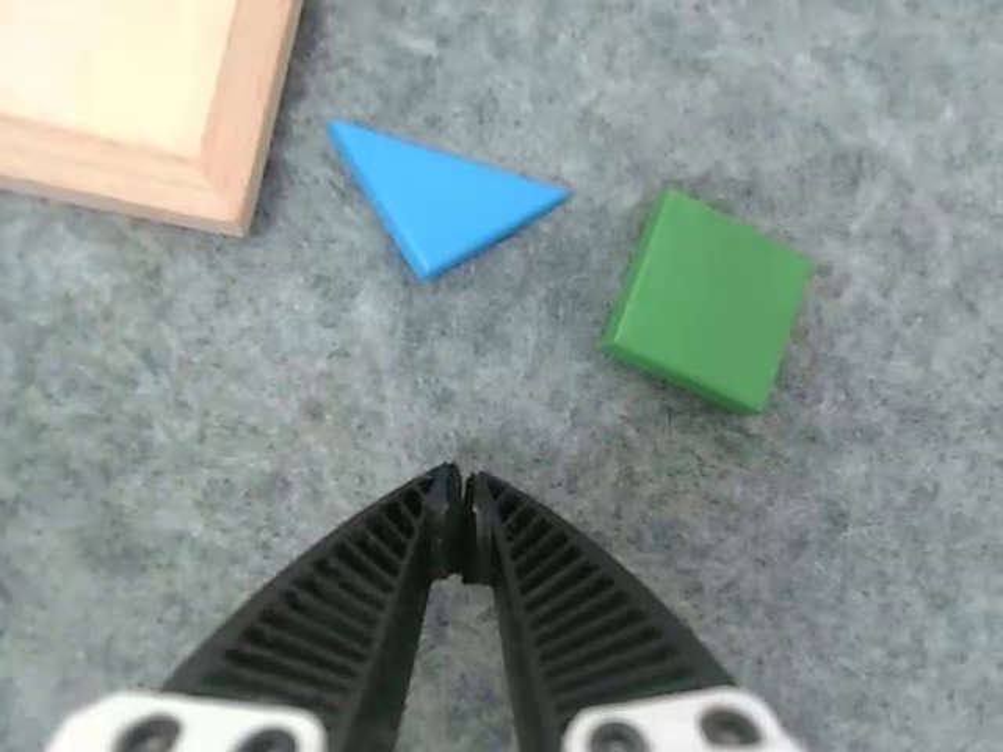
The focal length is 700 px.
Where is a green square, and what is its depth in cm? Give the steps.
Location: (709, 304)
Edges: (678, 385), (742, 224)
Size in pixels = sqrt((742 - 678)^2 + (385 - 224)^2) = 173 px
True size: about 3.6 cm
Distance = focal length * true size / size in pixels = 700 * 3.6 / 173 = 14.6 cm
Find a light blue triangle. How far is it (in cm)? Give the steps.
Location: (444, 204)
Edges: (414, 272), (450, 153)
Size in pixels = sqrt((450 - 414)^2 + (272 - 153)^2) = 124 px
True size: about 2.5 cm
Distance = focal length * true size / size in pixels = 700 * 2.5 / 124 = 14.1 cm
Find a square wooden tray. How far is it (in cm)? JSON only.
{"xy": [137, 102], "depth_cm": 13.3}
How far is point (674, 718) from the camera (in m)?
0.07
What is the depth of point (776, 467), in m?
0.15
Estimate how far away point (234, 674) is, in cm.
7.9
